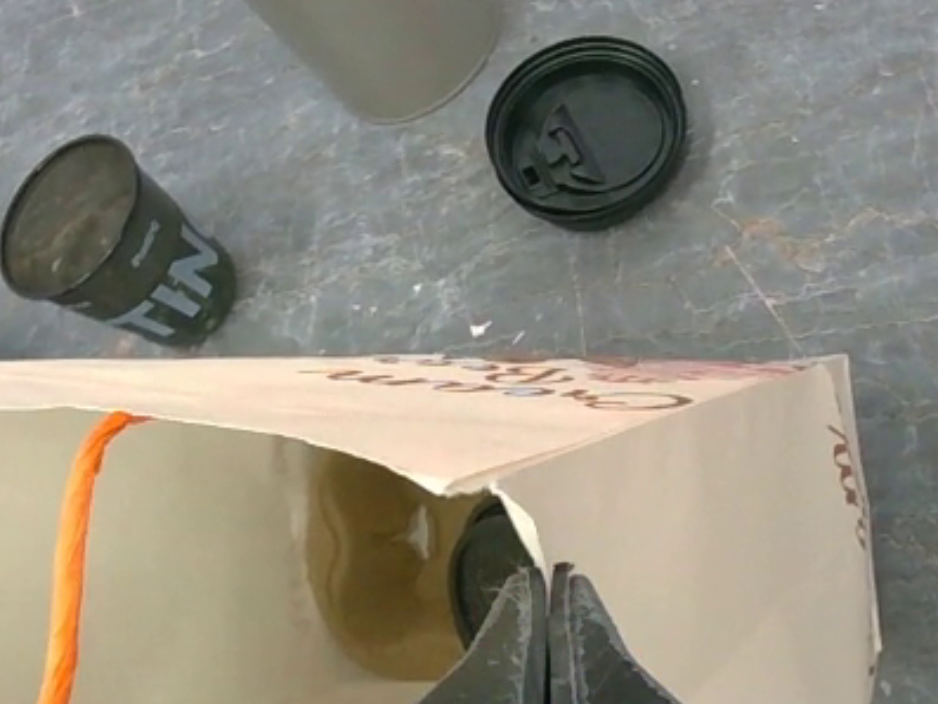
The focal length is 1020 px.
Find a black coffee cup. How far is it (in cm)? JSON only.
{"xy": [105, 253], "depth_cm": 47.1}
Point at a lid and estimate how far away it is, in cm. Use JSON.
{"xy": [584, 128], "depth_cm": 47.9}
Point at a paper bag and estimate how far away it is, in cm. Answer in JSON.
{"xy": [667, 471], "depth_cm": 18.6}
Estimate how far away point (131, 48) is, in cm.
66.9
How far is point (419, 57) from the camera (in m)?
0.52
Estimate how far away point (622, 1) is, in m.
0.52
